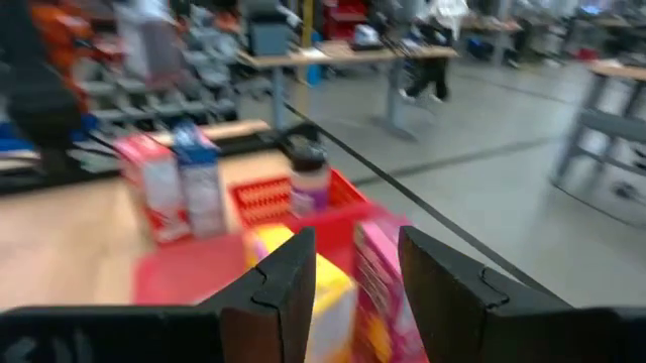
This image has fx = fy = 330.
### Can you confirm whether the small bottle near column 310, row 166 is to the right of the gripper?
1) Yes
2) No
2)

### From the pink carton near column 387, row 338 to the small bottle near column 310, row 166: what is the 3D move in camera-relative left/right, up/down and forward/back?
1) right by 2.3 inches, up by 4.8 inches and forward by 6.2 inches
2) right by 2.3 inches, down by 4.8 inches and forward by 6.2 inches
3) left by 2.3 inches, up by 4.8 inches and forward by 6.2 inches
4) left by 2.3 inches, down by 4.8 inches and forward by 6.2 inches
3)

